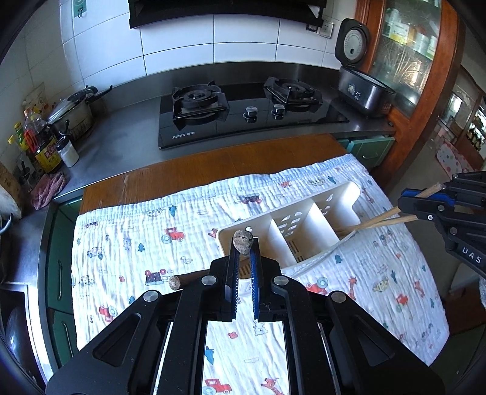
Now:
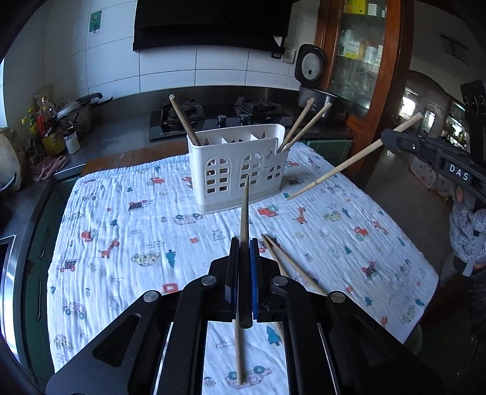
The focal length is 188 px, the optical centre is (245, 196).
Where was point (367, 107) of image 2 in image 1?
[413, 102]
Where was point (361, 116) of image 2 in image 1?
[407, 111]
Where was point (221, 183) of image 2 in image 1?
hidden
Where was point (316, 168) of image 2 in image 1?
[370, 203]
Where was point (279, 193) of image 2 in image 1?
[329, 255]
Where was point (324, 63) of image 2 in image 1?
[367, 42]
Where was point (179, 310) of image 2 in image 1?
on the gripper
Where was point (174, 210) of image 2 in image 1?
hidden
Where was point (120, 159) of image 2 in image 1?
[123, 185]
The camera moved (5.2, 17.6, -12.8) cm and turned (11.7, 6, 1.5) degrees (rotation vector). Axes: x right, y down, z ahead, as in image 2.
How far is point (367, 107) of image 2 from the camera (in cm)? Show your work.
In image 1: (413, 102)
Lens distortion: too large to triangulate
Depth by eye ~ 91.5 cm
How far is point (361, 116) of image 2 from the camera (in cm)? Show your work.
In image 1: (407, 111)
Lens distortion: too large to triangulate
Depth by eye ~ 92.9 cm
